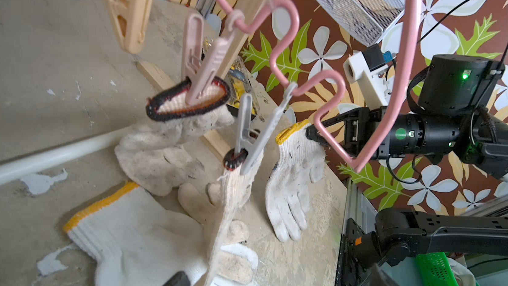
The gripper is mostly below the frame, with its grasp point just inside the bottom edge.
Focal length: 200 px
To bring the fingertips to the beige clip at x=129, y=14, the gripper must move 0.098 meters left, 0.110 meters up and 0.094 meters forward.
